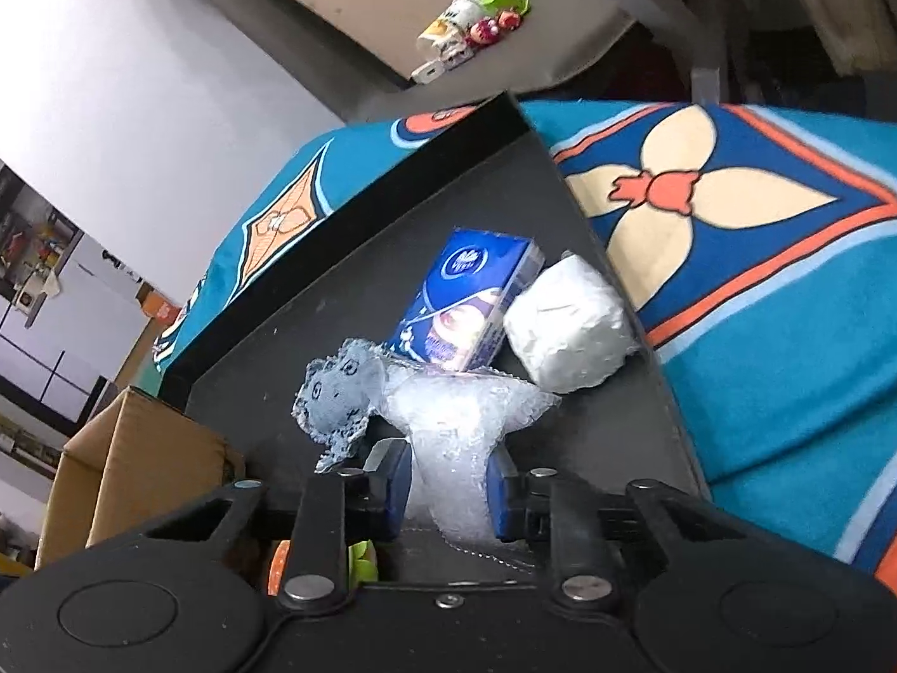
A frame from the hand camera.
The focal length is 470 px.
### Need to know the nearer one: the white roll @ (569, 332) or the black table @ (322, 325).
white roll

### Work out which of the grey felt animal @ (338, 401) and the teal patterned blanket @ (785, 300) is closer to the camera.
teal patterned blanket

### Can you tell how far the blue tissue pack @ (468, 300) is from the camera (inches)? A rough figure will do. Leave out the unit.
8

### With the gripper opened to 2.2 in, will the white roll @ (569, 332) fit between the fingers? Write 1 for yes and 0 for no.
1

